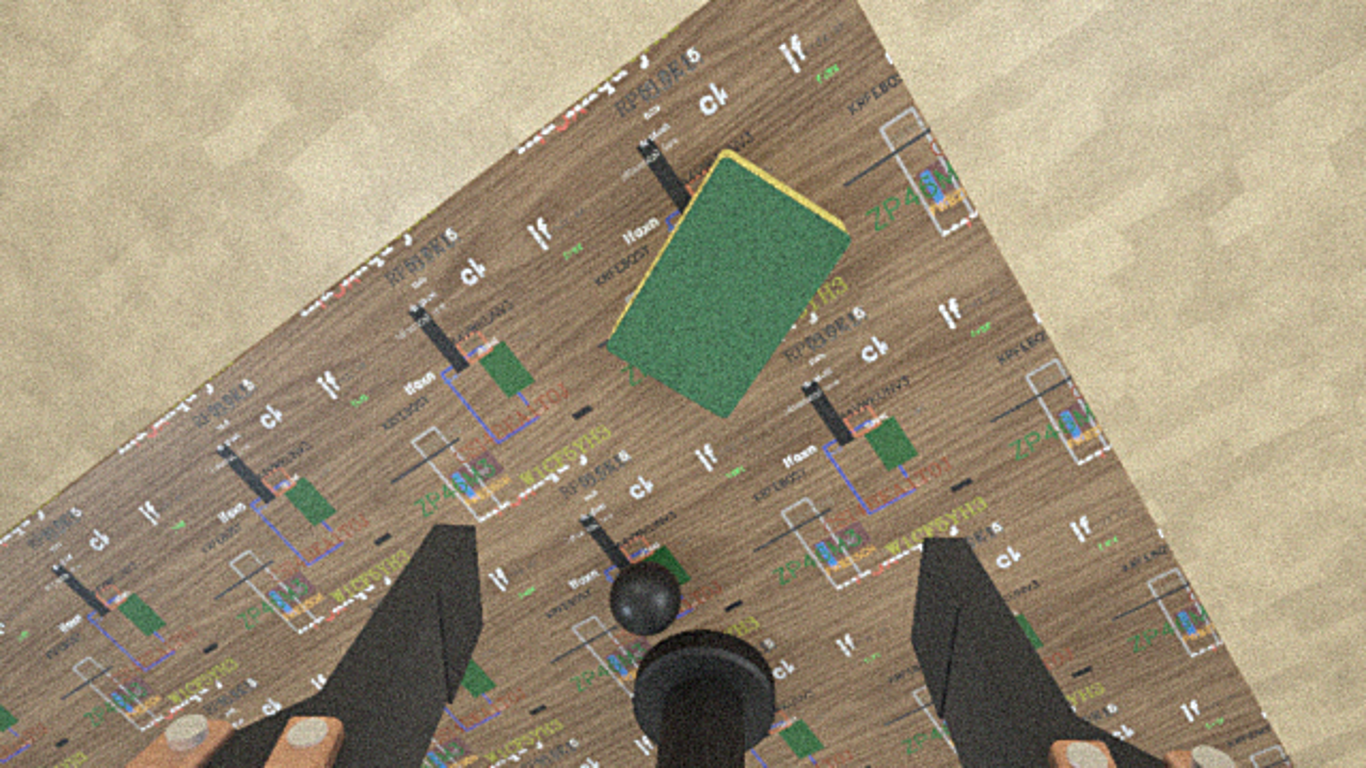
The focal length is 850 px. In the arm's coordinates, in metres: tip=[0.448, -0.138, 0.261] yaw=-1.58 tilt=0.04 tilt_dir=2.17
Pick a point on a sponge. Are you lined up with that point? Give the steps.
Sponge: at (728, 284)
Spot straight below the gripper: (722, 261)
Gap right in the image ≈ 0.004 m
Gap up in the image ≈ -0.011 m
Image right, in the arm's axes = (cos(yaw), sin(yaw)) = (cos(-1.58), sin(-1.58)) = (-0.009, -1.000)
Image up, in the arm's axes = (-sin(yaw), cos(yaw)) = (1.000, -0.009)
Move = gap right × image right + gap up × image up = 0.004 × (-0.009, -1.000) + (-0.011) × (1.000, -0.009) = (-0.011, -0.004) m
Goal = tip + move = (0.448, -0.138) + (-0.011, -0.004) = (0.437, -0.142) m
Length of the move = √((-0.011)² + (-0.004)²) = 0.012 m
Lined up (within 0.02 m)? 0.012 < 0.02, so yes
